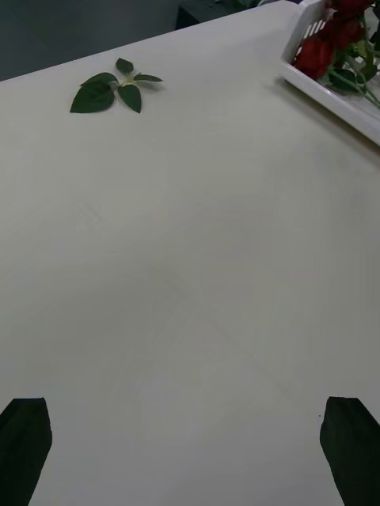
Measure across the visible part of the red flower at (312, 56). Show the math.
Physical span ≈ 6.0 cm
Endpoints: (302, 50), (329, 65)
Span in pixels = sqrt((329 - 302)^2 + (65 - 50)^2) = 31 px
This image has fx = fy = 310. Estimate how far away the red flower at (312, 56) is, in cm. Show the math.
Depth = focal length * physical span / span in pixels = 310 * 6.0 / 31 = 60.0 cm
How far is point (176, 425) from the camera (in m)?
0.27
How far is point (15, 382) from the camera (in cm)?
25.5
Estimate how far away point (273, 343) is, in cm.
32.8
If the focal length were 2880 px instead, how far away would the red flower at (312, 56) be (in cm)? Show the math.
Depth = focal length * physical span / span in pixels = 2880 * 6.0 / 31 = 557.4 cm
